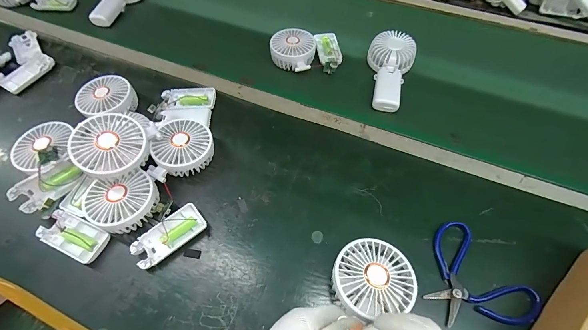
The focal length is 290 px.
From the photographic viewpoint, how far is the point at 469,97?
0.628 m

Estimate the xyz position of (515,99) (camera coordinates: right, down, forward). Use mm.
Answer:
(451, -134, 590)

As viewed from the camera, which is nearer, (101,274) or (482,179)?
(101,274)

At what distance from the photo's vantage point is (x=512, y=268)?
1.190ft

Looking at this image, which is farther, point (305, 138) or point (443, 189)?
point (305, 138)

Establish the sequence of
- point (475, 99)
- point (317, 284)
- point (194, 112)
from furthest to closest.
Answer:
1. point (475, 99)
2. point (194, 112)
3. point (317, 284)

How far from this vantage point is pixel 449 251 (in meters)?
0.377

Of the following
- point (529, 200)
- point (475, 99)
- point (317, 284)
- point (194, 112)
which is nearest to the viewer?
point (317, 284)

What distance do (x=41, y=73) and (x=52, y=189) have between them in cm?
30.1

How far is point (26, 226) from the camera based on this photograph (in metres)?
0.397

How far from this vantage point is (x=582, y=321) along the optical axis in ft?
0.895

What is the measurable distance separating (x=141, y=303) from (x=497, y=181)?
513 mm

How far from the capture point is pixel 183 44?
638mm

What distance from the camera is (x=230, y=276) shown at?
14.58 inches

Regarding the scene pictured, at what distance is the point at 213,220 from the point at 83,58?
1.533 feet

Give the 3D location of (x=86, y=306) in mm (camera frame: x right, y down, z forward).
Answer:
(-252, 172, 352)

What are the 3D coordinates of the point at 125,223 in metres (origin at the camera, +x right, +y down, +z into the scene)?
(-0.217, 0.076, 0.372)

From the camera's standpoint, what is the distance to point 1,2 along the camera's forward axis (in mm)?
697

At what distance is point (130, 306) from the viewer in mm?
353

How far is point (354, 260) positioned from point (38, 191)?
1.448 feet

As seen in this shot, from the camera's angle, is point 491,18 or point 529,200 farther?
point 491,18

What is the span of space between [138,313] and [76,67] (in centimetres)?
49.7

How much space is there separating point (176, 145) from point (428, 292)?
0.388 metres
